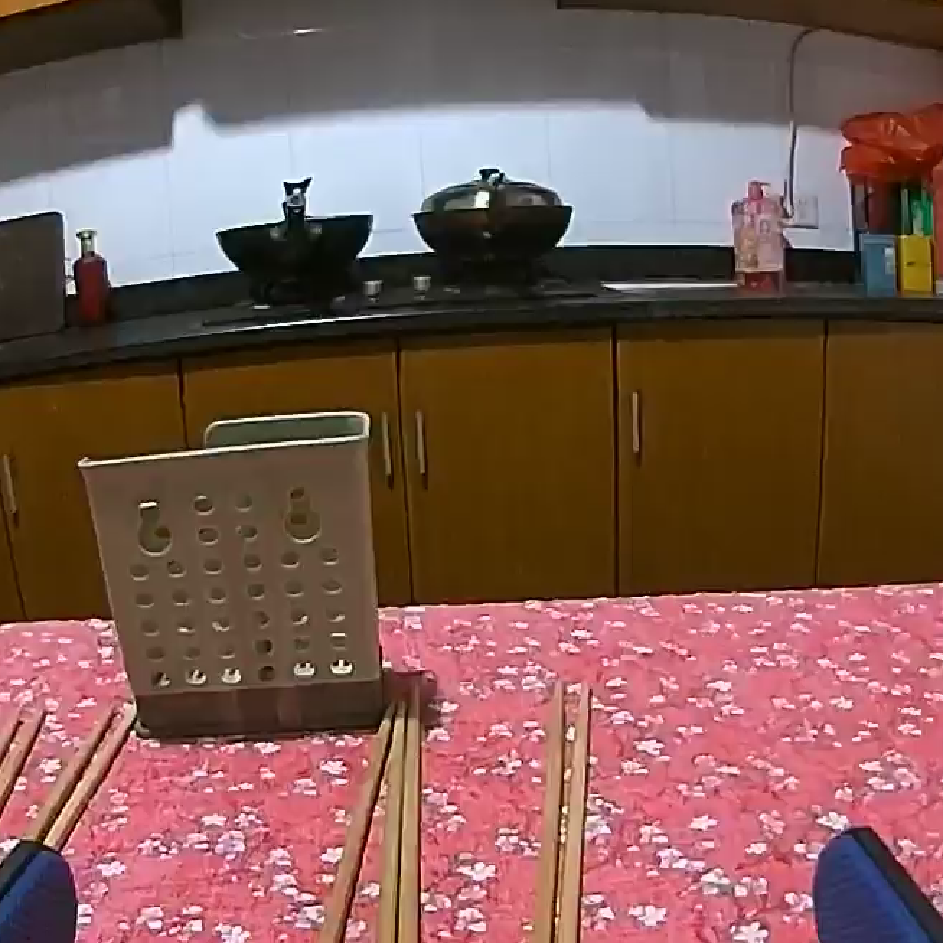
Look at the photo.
Checking: how far is the perforated beige utensil holder from my camera right now (millimeters)? Answer: about 392 mm
From this photo, how wide is the perforated beige utensil holder (millimeters)? Answer: about 127 mm
depth from camera for the wooden chopstick at 557,715
Report lengths in millimeters. Answer: about 425 mm
